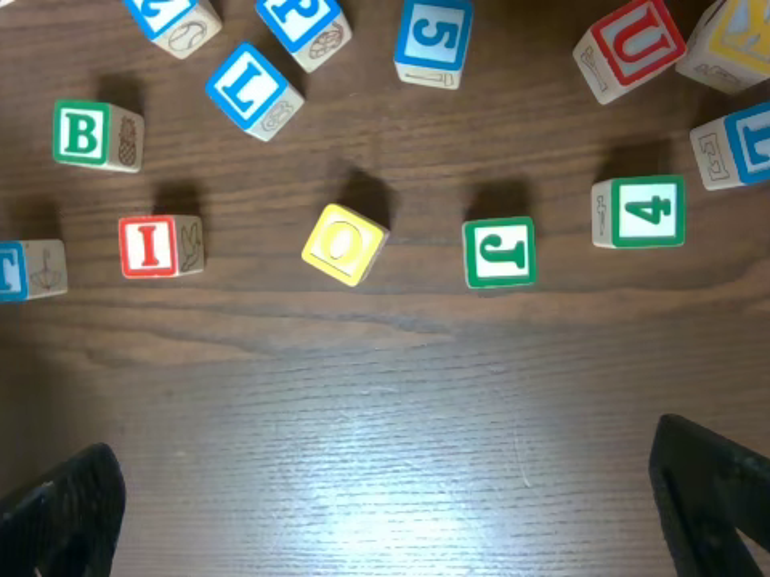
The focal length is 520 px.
Operator: If the robot clears objects from right to left in the image, which does it pick first, the yellow-faced cube located at (348, 238) or the green-faced cube located at (637, 202)?
[1] the yellow-faced cube
[2] the green-faced cube
Robot: 2
Operator: Swinging the camera right or left: which one points it more at the green-faced cube located at (637, 202)?
[1] left
[2] right
Robot: 2
